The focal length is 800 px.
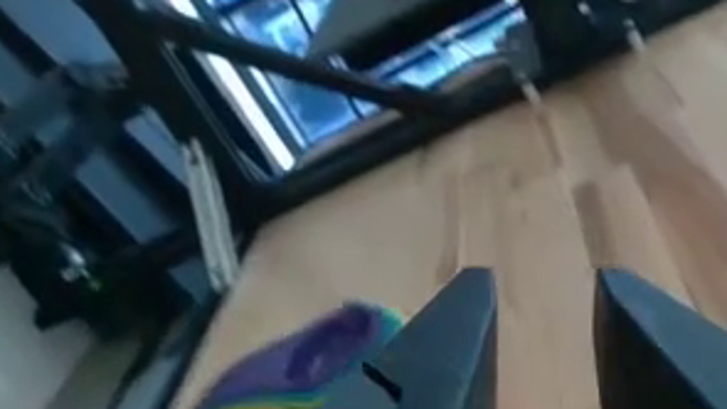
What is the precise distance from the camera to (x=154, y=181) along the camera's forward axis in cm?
310.8

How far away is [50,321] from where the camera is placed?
0.934m

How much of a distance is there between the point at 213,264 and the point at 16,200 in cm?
26.7

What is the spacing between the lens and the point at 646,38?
71.3 cm

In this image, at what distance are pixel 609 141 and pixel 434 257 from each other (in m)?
0.156

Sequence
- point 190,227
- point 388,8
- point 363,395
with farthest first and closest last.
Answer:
point 388,8 → point 190,227 → point 363,395

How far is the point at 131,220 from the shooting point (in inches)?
117.49

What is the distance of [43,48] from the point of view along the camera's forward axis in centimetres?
292.1

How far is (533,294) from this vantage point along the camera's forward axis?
0.462 meters

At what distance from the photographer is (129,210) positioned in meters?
3.000

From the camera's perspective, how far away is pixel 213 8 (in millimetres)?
3817

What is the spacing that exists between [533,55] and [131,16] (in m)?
0.381

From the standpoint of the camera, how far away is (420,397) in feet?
0.225

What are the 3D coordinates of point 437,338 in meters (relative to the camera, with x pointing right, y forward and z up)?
(0.008, 0.081, -0.014)

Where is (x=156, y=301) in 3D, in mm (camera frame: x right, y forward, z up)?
(-215, 891, -102)

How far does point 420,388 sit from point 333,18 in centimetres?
132.8

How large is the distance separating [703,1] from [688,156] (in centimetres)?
27.8

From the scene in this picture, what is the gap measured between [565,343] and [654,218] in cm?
10.5

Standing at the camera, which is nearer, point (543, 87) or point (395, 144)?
point (543, 87)

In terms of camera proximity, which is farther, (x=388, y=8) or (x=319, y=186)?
(x=388, y=8)

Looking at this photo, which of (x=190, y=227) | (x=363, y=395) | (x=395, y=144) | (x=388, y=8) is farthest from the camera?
(x=388, y=8)

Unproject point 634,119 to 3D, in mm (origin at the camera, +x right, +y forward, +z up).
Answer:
(206, 582, 64)

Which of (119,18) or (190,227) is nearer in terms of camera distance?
(119,18)
